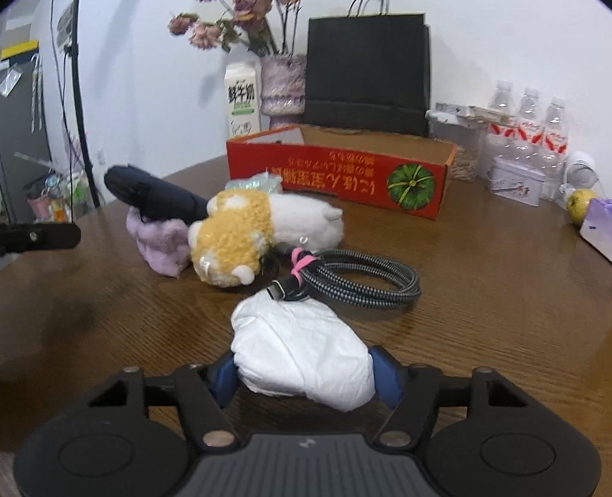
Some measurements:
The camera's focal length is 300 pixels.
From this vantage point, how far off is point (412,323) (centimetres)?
around 19.2 cm
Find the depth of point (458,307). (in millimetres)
around 205 mm
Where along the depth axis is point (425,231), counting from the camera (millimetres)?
around 317 mm
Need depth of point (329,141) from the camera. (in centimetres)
around 59.8 cm
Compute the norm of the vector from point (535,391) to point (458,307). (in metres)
around 0.090 m
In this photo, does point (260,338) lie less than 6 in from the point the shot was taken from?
yes
